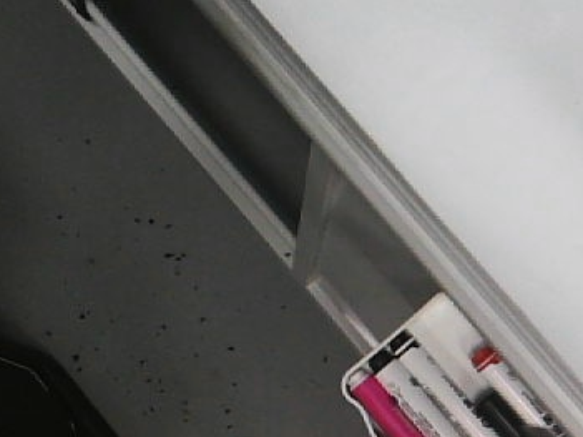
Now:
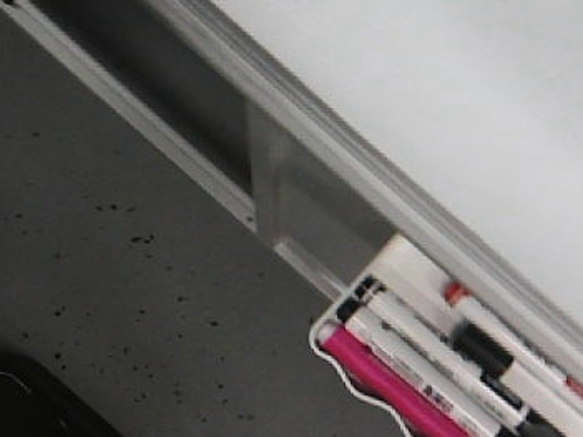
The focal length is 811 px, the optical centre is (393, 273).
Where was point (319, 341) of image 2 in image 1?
[349, 387]
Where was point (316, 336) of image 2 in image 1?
[347, 381]
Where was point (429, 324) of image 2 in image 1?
[454, 386]
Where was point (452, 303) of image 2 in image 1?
[480, 367]
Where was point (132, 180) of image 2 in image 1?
[174, 198]
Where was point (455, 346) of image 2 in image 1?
[477, 411]
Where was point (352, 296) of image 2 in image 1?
[386, 348]
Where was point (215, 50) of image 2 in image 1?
[302, 105]
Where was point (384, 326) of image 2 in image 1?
[413, 381]
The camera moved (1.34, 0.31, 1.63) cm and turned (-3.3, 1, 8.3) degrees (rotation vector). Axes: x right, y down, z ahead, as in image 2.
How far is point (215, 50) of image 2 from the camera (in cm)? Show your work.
In image 1: (302, 105)
Lens distortion: small
Corrected for the turn = (302, 105) rotated by (3.3, -1, -8.3) degrees = (259, 72)
Shift in x = 259 - 215 = 44 px
Pixels from centre = 259 - 393 = -134 px
Depth = (focal length · move right - pixels from centre · move ahead) / shift = (811 · 1.34 - (-134) · 1.63) / 44 = (1086.74 - (-218.42)) / 44 = 1305.16 / 44 = 29.7 cm
